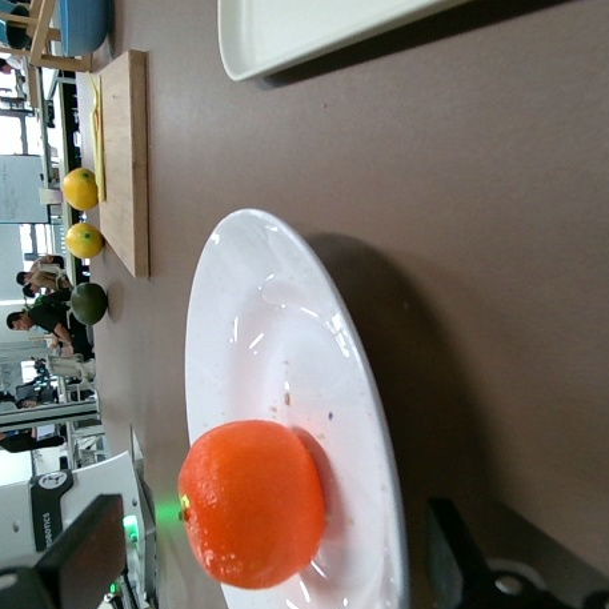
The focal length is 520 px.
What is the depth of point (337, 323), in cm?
14.5
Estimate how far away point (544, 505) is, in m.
0.133
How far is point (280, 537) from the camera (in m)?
0.204
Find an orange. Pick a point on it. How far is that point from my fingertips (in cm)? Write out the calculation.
Where the fingertips would meet: pixel (278, 509), depth ≈ 16.4 cm
Orange: pixel (253, 504), depth ≈ 20.4 cm
Ahead = object depth − fingertip depth = 20.4 − 16.4 = 4.0 cm
Right of the fingertips ≈ -1.2 cm
Down from the fingertips ≈ 1.3 cm
Straight-line distance = √(ahead² + right² + down²) = √(4.0² + (-1.2)² + 1.3²) = 4.4 cm
